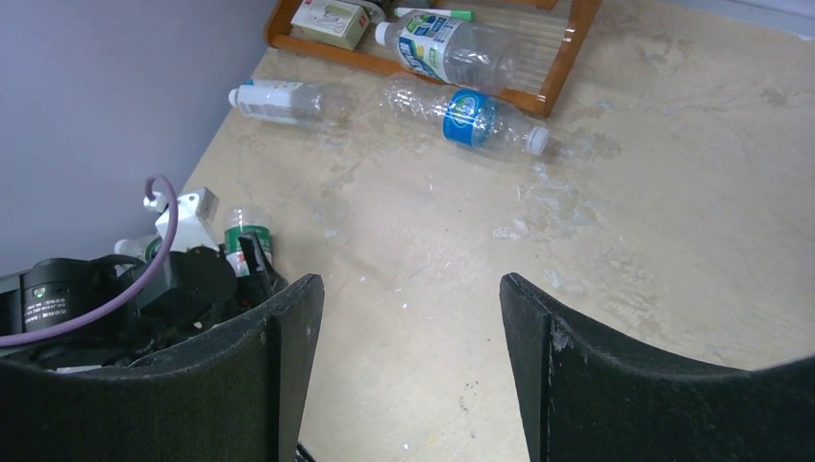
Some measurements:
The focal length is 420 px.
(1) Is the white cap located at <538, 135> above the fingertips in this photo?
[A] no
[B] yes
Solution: B
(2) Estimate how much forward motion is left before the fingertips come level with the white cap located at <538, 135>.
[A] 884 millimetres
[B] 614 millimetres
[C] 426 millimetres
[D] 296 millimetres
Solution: D
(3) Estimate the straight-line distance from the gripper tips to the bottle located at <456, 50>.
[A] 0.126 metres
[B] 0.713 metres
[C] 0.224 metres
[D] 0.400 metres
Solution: D
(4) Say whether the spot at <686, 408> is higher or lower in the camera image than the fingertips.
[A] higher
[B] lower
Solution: B
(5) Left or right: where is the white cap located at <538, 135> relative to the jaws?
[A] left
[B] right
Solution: B
